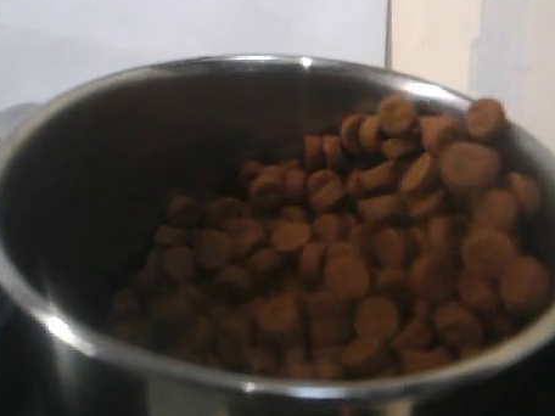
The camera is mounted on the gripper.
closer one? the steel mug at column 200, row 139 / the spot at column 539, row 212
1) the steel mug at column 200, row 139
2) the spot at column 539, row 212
2) the spot at column 539, row 212

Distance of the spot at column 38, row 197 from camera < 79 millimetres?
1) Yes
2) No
2) No

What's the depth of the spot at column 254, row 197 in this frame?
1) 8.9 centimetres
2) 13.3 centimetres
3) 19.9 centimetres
2) 13.3 centimetres

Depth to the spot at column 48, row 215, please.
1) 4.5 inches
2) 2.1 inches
1) 4.5 inches

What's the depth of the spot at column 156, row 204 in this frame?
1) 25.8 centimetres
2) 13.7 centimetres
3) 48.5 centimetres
2) 13.7 centimetres

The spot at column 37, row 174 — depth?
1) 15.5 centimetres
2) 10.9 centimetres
2) 10.9 centimetres

